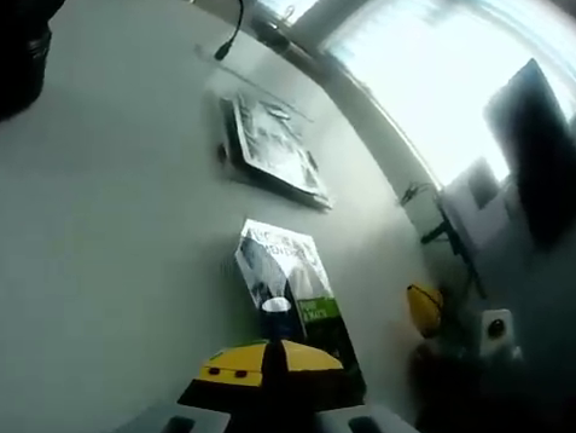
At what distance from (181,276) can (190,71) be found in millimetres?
296

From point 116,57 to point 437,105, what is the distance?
62.03 inches

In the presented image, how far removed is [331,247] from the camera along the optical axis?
11.03 inches

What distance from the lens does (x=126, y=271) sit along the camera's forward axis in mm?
117

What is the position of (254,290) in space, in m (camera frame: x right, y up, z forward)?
(-0.021, -0.046, 0.152)

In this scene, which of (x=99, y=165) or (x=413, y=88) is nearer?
(x=99, y=165)

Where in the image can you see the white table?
(53, 265)

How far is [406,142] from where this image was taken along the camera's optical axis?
4.428 ft

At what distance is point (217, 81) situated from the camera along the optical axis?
33.3 centimetres

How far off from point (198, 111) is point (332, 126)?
466 mm

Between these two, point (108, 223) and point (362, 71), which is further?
point (362, 71)

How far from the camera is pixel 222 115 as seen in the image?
11.04 inches

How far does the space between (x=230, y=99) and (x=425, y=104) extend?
56.55 inches

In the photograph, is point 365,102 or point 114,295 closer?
point 114,295

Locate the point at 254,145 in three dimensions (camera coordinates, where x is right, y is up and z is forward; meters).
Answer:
(-0.034, 0.073, 0.254)

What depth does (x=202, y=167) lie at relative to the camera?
0.690ft

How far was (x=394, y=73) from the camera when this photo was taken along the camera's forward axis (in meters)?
1.44

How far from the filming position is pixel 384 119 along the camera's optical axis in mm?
1453
